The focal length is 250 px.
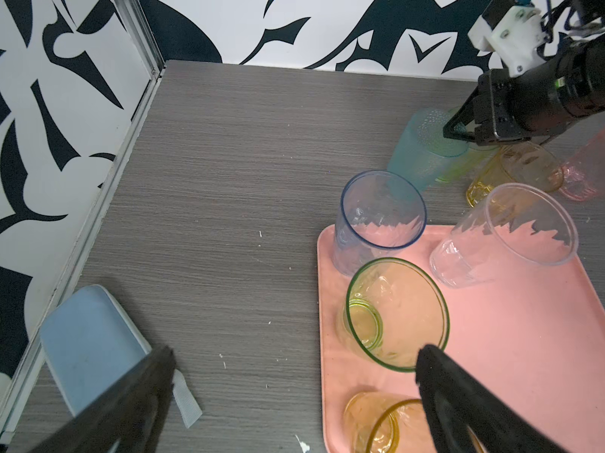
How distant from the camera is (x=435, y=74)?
58.4 cm

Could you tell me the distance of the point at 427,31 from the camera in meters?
0.513

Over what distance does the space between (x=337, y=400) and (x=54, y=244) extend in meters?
0.458

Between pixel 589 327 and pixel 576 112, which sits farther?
pixel 589 327

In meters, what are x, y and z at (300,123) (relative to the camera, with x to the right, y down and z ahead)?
(-0.004, -0.186, 0.480)

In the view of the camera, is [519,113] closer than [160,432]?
No

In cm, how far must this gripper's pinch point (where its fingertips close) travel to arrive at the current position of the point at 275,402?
25.2

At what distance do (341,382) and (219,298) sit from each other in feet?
0.598

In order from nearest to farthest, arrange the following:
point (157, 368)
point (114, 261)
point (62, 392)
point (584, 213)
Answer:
point (157, 368), point (62, 392), point (114, 261), point (584, 213)

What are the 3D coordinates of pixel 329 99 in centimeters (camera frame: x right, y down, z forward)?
(5.5, -24.2, 51.0)

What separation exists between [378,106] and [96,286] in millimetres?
544

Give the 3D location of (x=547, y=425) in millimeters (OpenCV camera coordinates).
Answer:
(279, 213, 309)

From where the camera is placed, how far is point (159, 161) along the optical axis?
427mm

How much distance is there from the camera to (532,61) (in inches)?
10.23

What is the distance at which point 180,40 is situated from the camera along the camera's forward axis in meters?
0.536

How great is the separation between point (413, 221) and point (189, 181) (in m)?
0.345

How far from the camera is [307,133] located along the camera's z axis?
471 millimetres

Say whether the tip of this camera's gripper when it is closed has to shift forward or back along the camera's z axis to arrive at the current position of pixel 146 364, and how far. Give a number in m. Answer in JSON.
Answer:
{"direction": "back", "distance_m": 0.017}

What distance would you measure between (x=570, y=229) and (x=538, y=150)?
162 mm

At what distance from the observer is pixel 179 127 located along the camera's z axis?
459 mm

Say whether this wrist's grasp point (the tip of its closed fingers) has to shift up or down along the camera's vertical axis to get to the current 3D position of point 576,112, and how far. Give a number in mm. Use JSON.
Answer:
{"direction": "up", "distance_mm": 142}

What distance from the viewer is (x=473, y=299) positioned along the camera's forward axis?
0.362 m

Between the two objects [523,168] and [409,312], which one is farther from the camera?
[523,168]

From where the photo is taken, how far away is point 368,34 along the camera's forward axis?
1.700 feet

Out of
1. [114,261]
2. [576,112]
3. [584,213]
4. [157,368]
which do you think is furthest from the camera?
[584,213]

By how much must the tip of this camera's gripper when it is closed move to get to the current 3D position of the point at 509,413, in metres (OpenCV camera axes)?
(0.056, -0.003, -0.029)

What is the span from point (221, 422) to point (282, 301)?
0.141m
